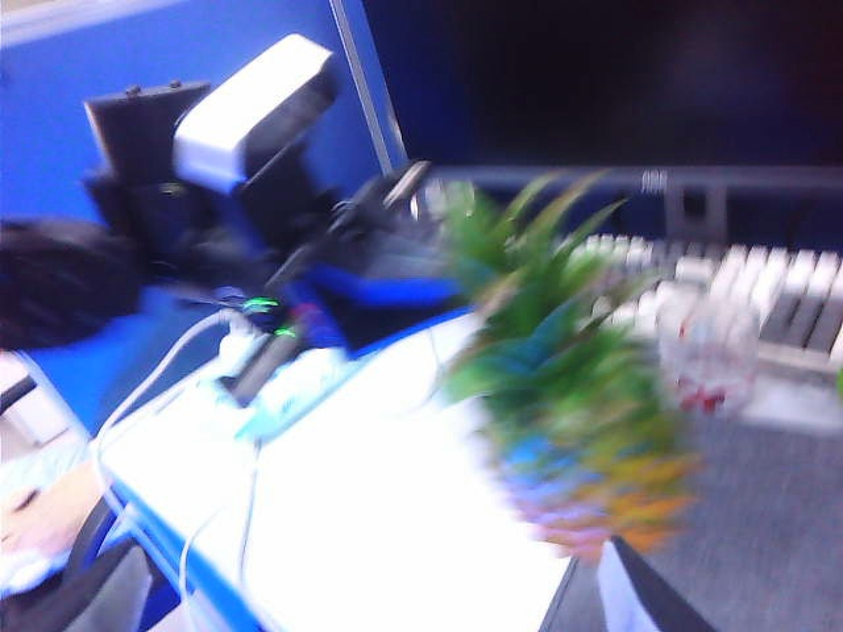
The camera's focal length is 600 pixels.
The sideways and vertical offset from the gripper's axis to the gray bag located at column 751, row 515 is 22.6 centimeters right and 25.3 centimeters down.
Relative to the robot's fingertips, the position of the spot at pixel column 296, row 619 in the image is lower.
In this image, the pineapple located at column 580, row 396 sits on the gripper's right.
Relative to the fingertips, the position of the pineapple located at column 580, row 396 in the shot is higher.
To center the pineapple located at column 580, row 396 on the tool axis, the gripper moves 6.7 centimeters right and 7.2 centimeters down.
